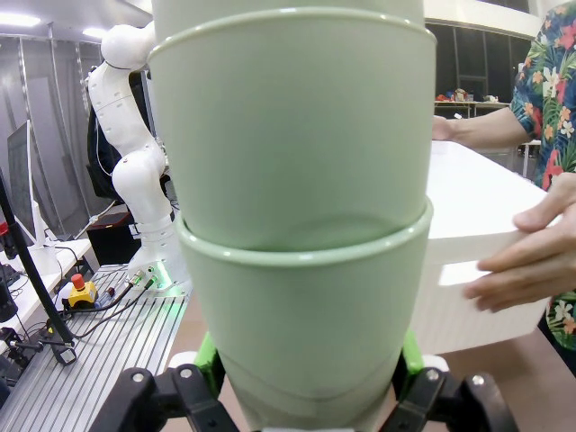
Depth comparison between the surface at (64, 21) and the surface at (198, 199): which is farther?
The surface at (64, 21).

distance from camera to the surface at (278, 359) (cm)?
Approx. 7.9 centimeters.

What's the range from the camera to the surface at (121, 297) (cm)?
Approx. 80.6 centimeters.

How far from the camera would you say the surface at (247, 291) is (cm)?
Approx. 7.0 centimeters.

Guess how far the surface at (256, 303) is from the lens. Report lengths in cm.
Approx. 7.1 centimeters.

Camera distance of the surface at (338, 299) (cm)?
Approx. 6.9 centimeters.

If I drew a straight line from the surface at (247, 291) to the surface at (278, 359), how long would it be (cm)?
Approx. 2.3 centimeters.

